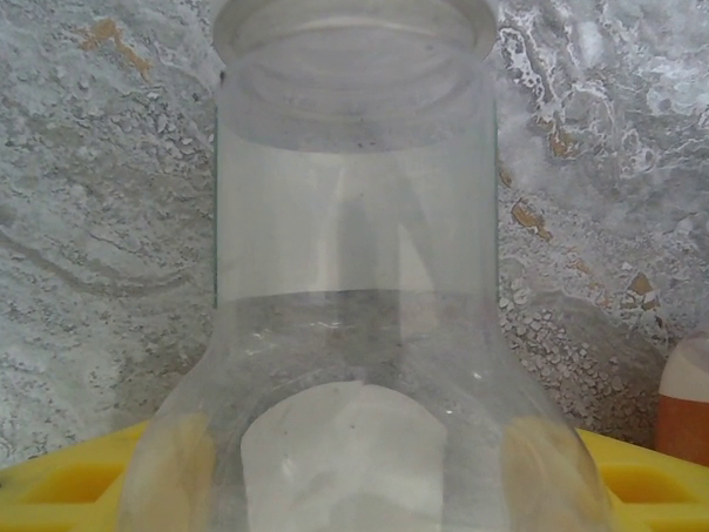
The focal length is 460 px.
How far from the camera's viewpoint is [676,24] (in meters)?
0.11

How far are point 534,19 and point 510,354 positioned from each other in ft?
0.26

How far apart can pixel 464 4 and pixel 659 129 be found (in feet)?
0.19

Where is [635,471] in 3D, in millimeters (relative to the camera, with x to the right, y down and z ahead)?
(43, 31, 69)

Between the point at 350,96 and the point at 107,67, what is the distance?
0.163 feet

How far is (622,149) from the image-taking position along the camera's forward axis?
0.11m

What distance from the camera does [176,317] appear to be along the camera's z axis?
0.313 ft

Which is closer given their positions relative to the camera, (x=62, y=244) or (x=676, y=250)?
(x=62, y=244)

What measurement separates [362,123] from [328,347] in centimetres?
4.7

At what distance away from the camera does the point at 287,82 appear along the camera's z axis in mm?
95

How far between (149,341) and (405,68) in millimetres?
79

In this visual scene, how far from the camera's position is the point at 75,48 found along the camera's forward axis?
0.302ft

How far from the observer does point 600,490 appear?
6.2cm

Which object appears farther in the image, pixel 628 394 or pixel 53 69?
pixel 628 394

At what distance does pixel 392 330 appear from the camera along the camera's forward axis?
0.10 meters

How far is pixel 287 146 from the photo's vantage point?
96mm

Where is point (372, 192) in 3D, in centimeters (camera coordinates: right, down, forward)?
(0.4, -1.6, 9.8)

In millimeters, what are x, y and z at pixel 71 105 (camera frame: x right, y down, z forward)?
(-57, -32, 92)

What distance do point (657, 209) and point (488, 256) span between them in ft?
0.15

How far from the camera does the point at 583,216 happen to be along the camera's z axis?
0.359 feet

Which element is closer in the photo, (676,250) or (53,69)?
(53,69)
